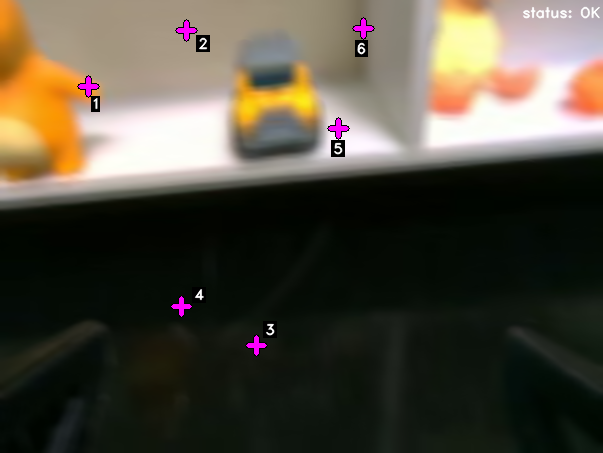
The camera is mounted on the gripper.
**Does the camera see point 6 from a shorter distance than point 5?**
No

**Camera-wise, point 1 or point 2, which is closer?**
Point 1

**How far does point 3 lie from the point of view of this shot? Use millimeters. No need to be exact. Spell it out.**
Two hundred eighty-three millimetres

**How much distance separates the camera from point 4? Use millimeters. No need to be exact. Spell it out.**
Three hundred eighteen millimetres

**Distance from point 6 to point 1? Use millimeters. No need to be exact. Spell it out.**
Two hundred sixty-seven millimetres

